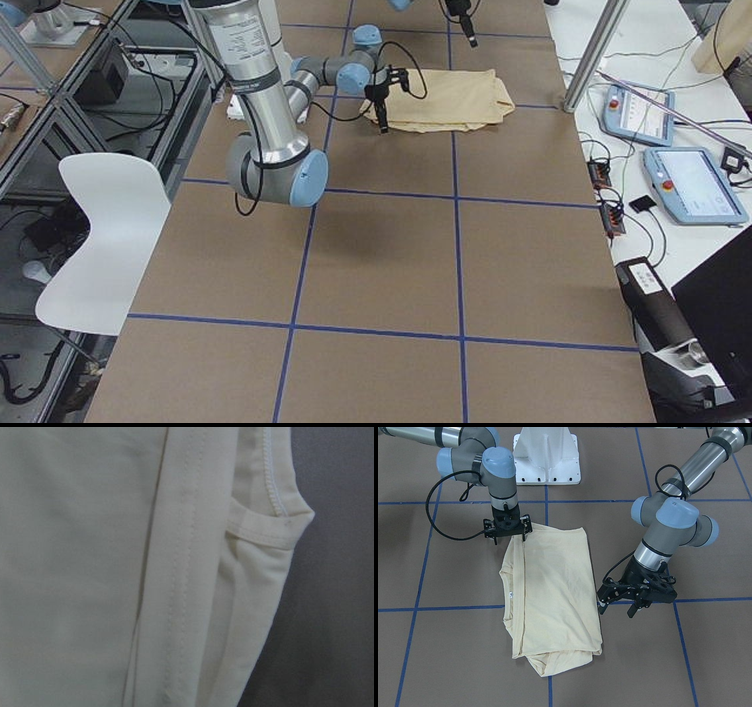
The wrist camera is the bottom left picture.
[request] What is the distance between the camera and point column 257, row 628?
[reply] 0.151 m
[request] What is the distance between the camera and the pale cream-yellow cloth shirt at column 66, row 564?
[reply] 0.153 m
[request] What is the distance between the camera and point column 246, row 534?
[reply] 0.158 m
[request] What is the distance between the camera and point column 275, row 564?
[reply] 0.156 m
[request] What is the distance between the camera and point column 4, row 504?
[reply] 0.153 m
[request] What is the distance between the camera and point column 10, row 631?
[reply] 0.148 m
